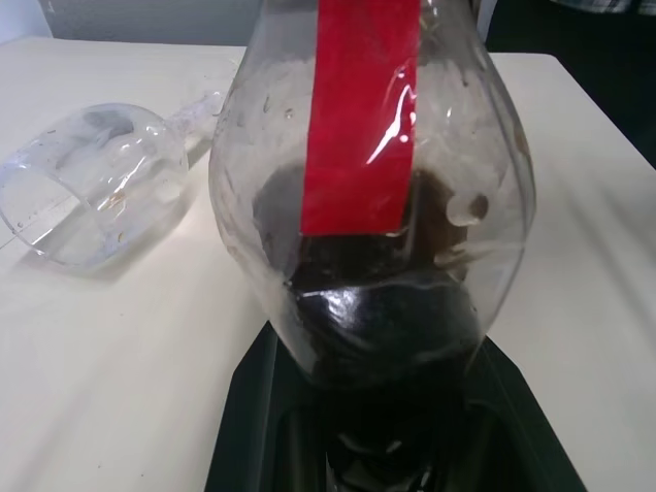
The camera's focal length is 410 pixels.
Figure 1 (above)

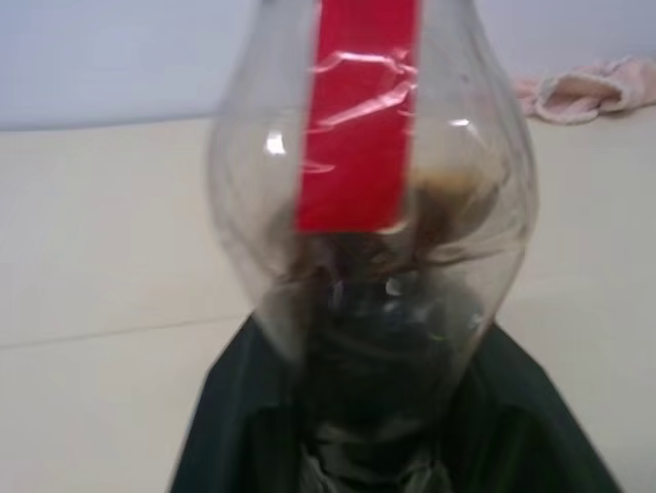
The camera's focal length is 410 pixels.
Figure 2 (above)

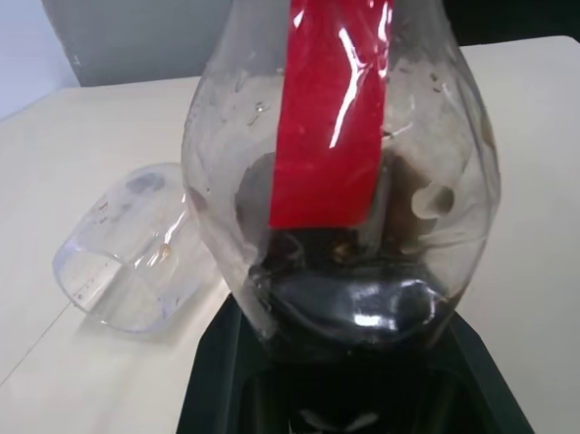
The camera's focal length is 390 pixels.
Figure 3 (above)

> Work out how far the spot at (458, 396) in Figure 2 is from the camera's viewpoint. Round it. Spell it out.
seven centimetres
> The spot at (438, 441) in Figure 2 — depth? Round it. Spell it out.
seven centimetres
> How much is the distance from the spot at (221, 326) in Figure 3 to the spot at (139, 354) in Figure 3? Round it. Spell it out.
seventeen centimetres
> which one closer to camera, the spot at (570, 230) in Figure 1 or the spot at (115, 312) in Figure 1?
the spot at (115, 312) in Figure 1
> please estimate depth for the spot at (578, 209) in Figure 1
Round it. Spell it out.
twenty-four centimetres
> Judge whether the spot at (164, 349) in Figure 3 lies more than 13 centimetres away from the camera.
yes
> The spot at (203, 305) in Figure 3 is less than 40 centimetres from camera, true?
yes
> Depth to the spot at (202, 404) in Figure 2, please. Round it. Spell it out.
six centimetres
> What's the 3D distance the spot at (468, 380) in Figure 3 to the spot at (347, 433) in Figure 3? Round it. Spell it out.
two centimetres
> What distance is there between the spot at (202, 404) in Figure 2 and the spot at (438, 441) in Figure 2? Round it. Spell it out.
four centimetres
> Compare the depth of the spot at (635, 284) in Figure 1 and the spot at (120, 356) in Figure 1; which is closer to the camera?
the spot at (120, 356) in Figure 1
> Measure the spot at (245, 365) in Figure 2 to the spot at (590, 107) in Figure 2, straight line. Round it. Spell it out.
forty-nine centimetres
